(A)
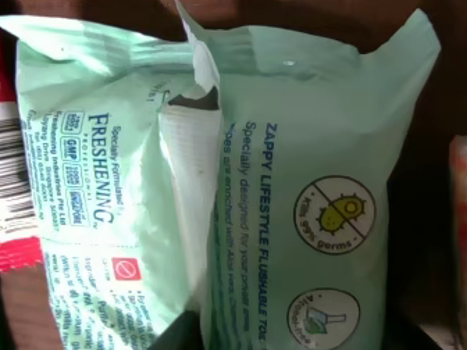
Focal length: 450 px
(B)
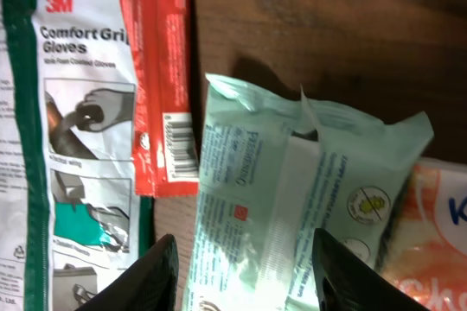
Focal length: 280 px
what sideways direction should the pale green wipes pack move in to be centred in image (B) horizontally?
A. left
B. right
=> A. left
